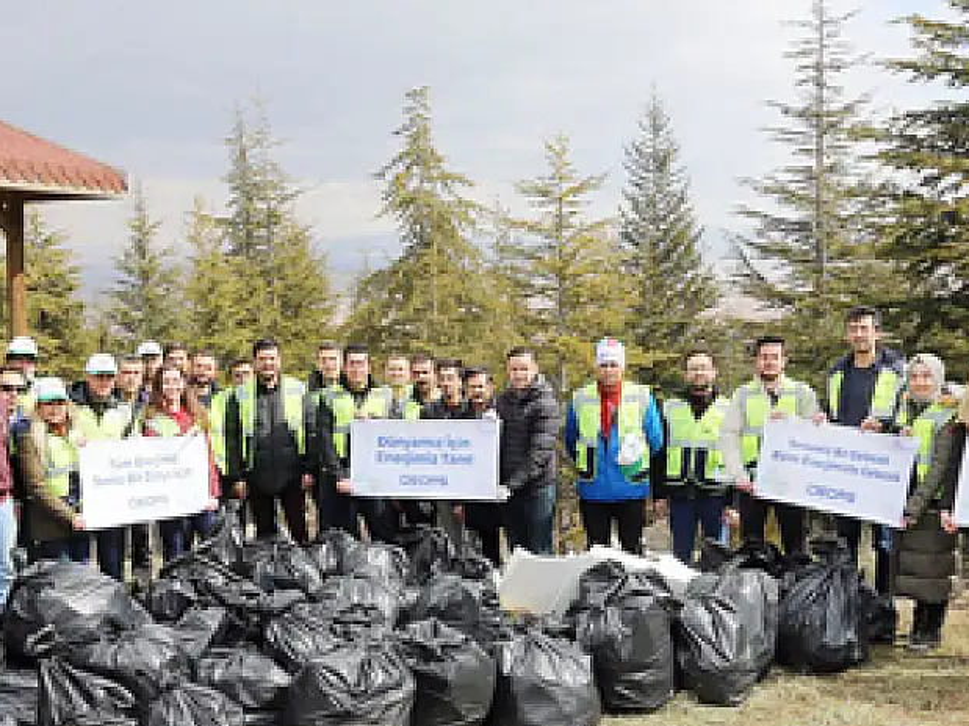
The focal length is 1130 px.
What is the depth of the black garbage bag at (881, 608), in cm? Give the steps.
Endpoints: (870, 586), (874, 644)
True size ≈ 36.6 cm
Apparent size = √((874 − 870)² + (644 − 586)²) = 58 px
Depth = focal length × true size / apparent size = 1130 × 36.6 / 58 = 713.1 cm
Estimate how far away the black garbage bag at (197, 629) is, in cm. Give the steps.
Endpoints: (179, 647), (224, 608)
True size ≈ 30.3 cm
Apparent size = √((224 − 179)² + (647 − 608)²) = 60 px
Depth = focal length × true size / apparent size = 1130 × 30.3 / 60 = 570.6 cm
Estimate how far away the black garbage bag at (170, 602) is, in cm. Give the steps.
Endpoints: (143, 599), (197, 599)
True size ≈ 30.1 cm
Apparent size = 197 − 143 = 54 px
Depth = focal length × true size / apparent size = 1130 × 30.1 / 54 = 629.9 cm
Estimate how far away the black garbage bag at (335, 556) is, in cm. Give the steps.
Endpoints: (309, 549), (362, 549)
True size ≈ 33.4 cm
Apparent size = 362 − 309 = 53 px
Depth = focal length × true size / apparent size = 1130 × 33.4 / 53 = 712.1 cm
